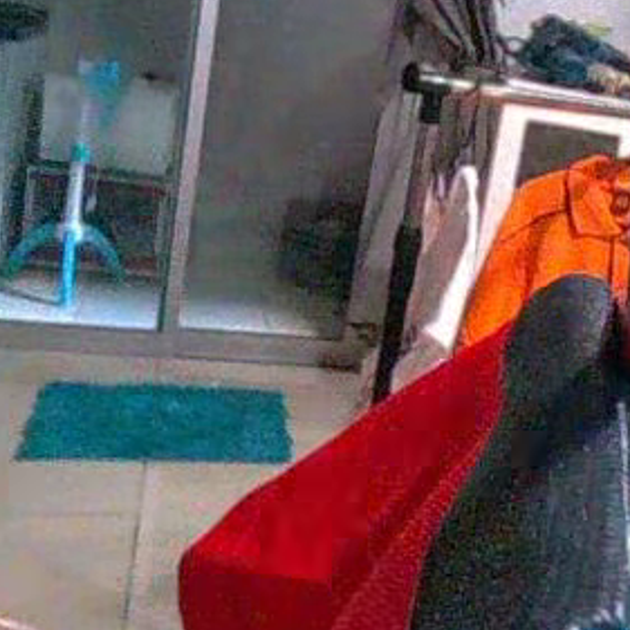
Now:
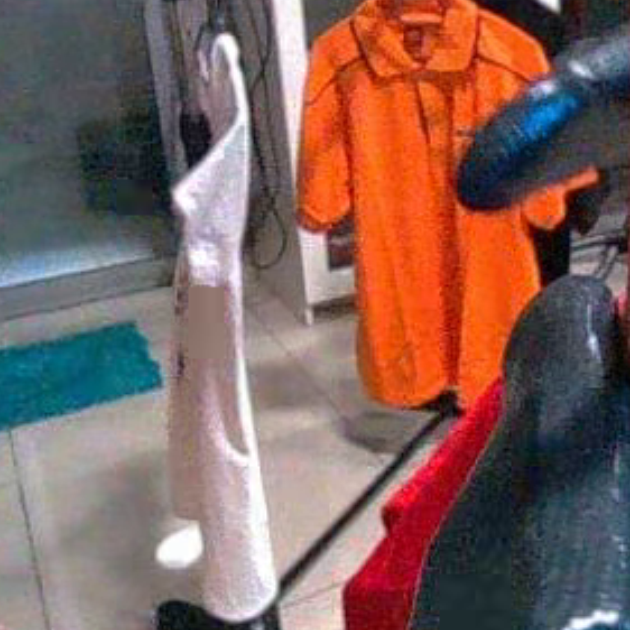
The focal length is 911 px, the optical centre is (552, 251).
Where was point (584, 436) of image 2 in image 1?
on the gripper
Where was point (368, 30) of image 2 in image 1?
[579, 185]
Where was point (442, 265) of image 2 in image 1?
hidden
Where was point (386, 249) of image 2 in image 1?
hidden
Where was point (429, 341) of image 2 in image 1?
hidden
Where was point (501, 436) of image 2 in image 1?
on the gripper
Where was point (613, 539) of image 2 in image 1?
on the gripper
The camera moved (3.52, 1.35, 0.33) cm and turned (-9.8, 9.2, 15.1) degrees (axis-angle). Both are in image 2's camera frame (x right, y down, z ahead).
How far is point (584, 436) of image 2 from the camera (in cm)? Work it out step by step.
Match in image 1: it moves with the camera, so can't triangulate
Estimated depth ~ 7.0 cm
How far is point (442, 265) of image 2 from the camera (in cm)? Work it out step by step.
Match in image 1: hidden, so can't triangulate
Estimated depth ~ 141.8 cm
